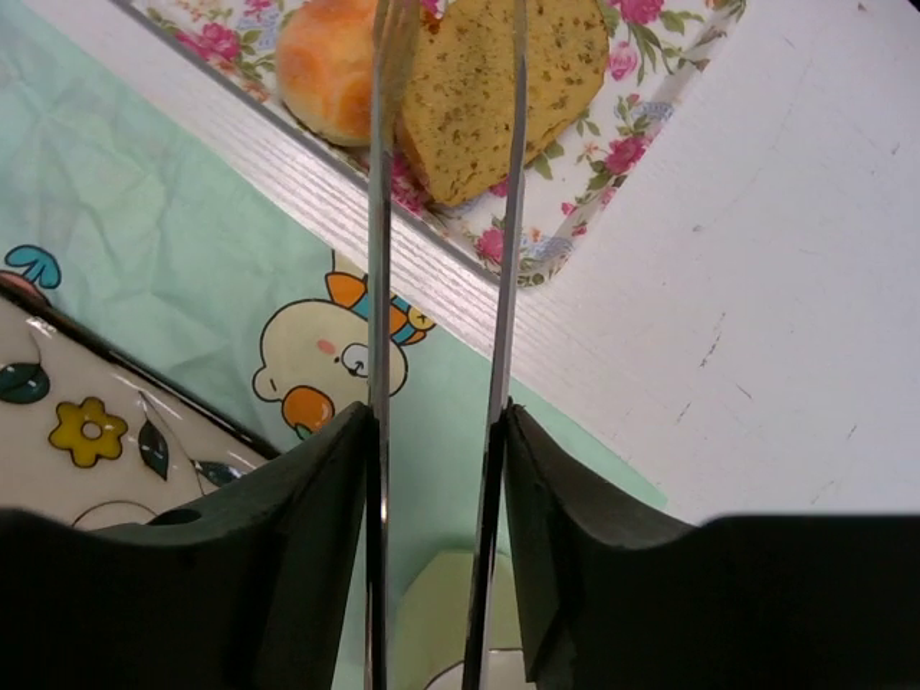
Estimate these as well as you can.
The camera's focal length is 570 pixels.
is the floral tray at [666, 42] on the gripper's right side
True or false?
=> True.
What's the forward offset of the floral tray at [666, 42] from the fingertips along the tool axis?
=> Around 0.231 m forward.
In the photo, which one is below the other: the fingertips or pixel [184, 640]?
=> Pixel [184, 640] appears below the fingertips in the photo.
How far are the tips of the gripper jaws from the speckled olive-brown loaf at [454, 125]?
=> Around 0.144 m to the speckled olive-brown loaf at [454, 125].
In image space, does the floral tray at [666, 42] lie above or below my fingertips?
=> The floral tray at [666, 42] appears above the fingertips in the image.
